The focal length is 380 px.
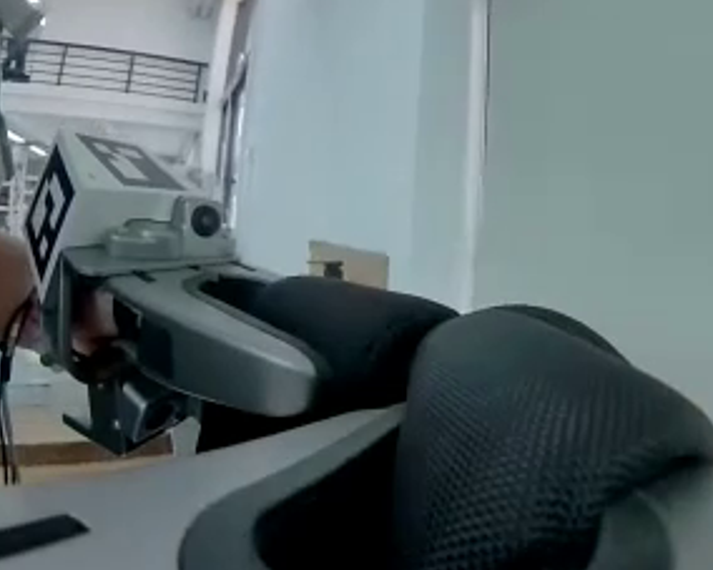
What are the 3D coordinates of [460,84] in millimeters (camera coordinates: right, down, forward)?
(297, -594, 995)

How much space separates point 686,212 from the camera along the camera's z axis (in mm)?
561

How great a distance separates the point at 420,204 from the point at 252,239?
1.927m

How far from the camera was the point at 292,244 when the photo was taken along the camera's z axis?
192.2 centimetres

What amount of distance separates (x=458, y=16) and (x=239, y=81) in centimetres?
503.7

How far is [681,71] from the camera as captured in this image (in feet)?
1.691

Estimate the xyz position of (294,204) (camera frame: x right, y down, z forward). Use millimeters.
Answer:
(-313, -393, 1885)

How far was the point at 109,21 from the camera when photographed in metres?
5.989

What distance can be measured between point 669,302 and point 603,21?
2.222 ft

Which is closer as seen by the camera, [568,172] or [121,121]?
[568,172]

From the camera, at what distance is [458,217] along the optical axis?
1.066 m

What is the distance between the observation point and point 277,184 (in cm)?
216.2

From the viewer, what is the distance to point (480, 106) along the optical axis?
1.024 m

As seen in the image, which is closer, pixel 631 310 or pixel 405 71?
pixel 631 310

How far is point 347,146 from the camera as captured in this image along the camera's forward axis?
135.8cm

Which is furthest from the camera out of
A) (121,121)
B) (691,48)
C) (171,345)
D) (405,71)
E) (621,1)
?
(121,121)

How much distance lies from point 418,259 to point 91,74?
8.530 metres

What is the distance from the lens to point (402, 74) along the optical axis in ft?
3.369

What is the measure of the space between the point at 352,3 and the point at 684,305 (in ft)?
5.171

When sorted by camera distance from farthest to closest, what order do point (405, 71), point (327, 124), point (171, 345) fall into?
point (327, 124) → point (405, 71) → point (171, 345)

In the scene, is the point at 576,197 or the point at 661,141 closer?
the point at 661,141

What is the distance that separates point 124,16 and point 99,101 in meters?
1.779

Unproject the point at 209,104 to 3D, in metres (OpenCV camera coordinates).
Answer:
(-2.802, -3.204, 6.439)
